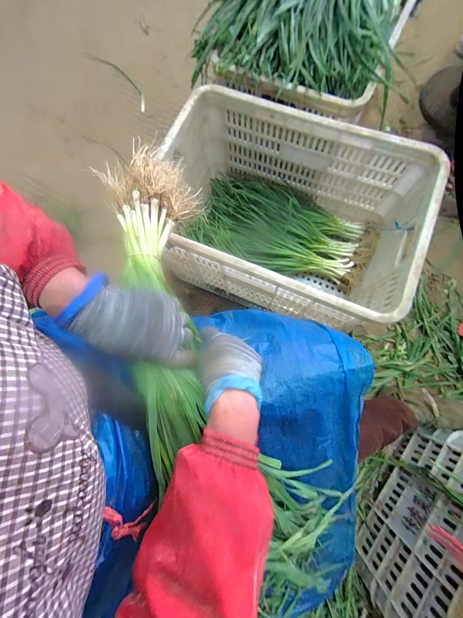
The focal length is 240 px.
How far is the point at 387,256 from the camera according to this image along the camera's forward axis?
612 mm

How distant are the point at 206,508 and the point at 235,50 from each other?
0.951 m

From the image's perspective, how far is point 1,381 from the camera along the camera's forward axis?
0.133m

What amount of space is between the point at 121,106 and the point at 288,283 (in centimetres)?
118.2

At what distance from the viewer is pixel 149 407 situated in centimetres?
26.3

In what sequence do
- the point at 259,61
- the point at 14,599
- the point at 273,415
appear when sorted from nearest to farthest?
1. the point at 14,599
2. the point at 273,415
3. the point at 259,61

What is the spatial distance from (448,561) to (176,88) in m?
1.620

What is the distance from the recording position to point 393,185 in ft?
2.100

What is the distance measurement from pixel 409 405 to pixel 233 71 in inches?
38.57

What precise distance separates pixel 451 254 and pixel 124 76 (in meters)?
1.531

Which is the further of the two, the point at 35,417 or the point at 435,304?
the point at 435,304

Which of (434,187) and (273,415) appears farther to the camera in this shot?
(434,187)

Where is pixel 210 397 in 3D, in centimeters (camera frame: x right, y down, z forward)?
(-2.1, 8.9, 24.3)

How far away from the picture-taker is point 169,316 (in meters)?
0.269

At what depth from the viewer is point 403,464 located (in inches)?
23.98

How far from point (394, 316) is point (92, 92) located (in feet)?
5.022

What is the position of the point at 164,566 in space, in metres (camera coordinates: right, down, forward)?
(-0.048, 0.185, 0.174)

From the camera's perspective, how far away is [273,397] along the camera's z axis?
336mm

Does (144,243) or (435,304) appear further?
(435,304)

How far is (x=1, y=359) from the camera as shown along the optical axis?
13.7cm

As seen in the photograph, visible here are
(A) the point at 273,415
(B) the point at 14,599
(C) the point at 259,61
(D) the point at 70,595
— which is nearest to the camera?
(B) the point at 14,599

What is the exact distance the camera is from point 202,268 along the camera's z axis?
2.102 feet

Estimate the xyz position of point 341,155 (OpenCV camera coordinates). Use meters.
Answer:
(0.287, -0.400, 0.628)
